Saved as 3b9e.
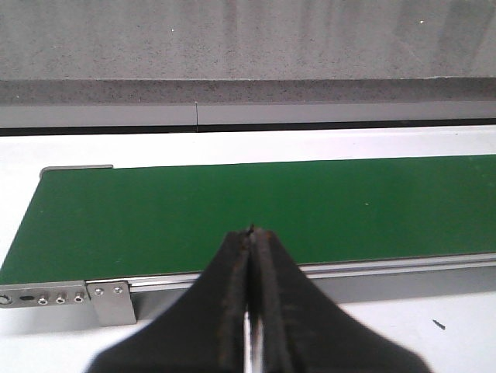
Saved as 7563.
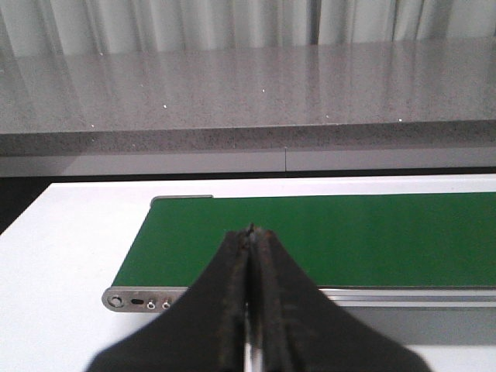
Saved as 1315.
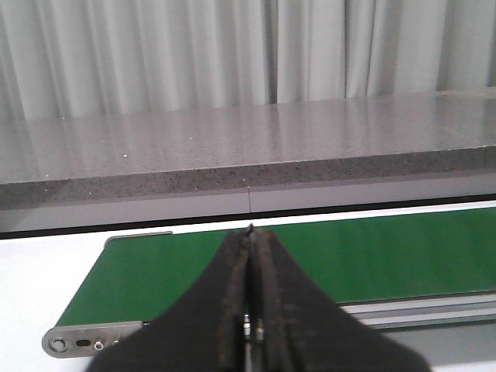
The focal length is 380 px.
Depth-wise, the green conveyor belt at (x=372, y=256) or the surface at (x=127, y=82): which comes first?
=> the green conveyor belt at (x=372, y=256)
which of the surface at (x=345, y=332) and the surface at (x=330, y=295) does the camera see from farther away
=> the surface at (x=330, y=295)
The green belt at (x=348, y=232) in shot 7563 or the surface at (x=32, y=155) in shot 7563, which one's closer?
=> the green belt at (x=348, y=232) in shot 7563
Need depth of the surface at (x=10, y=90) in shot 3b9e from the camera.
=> 0.537 m
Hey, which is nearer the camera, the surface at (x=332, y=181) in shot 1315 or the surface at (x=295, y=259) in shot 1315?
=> the surface at (x=295, y=259) in shot 1315
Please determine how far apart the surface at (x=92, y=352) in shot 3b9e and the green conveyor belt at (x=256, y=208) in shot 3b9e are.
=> 0.202 m
